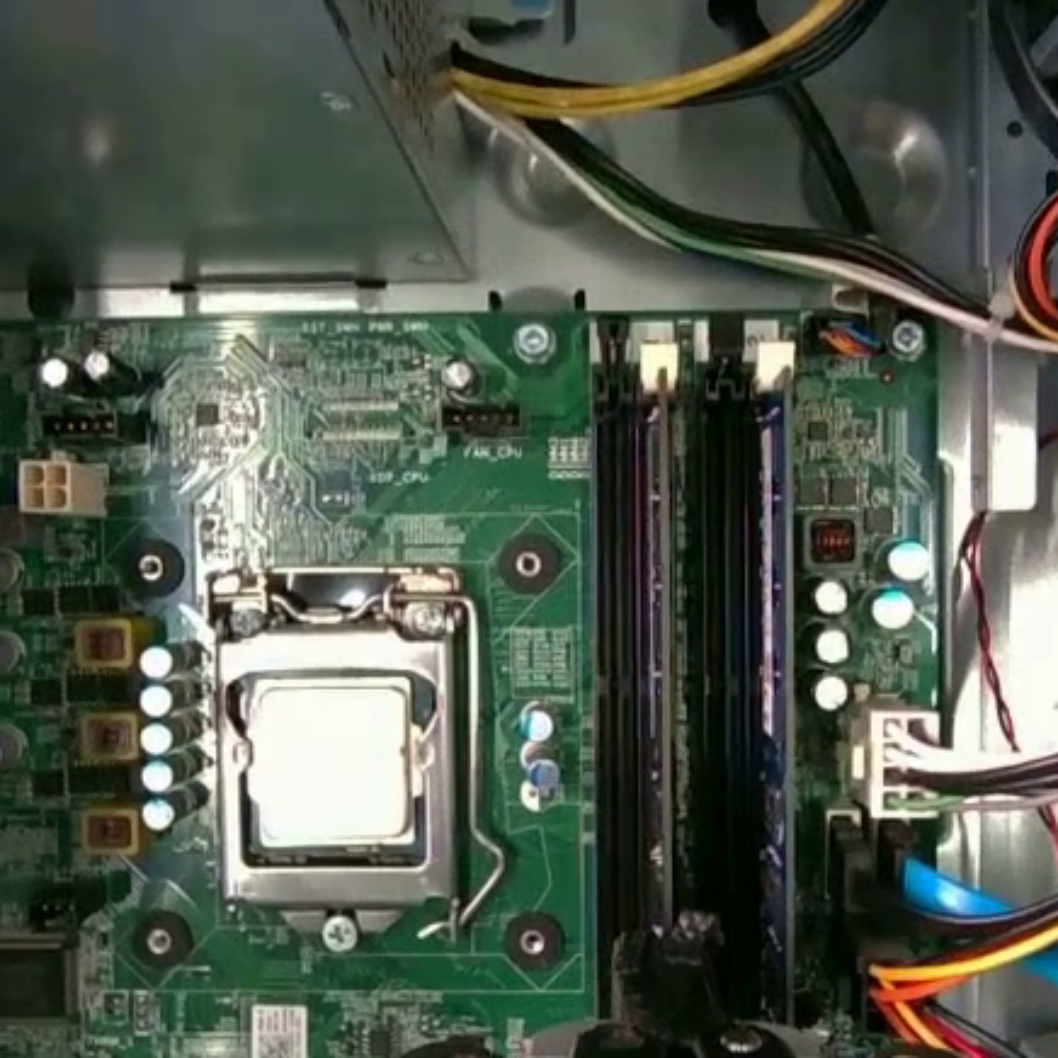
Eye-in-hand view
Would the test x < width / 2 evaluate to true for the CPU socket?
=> yes
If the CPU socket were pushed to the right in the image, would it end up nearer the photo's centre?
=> yes
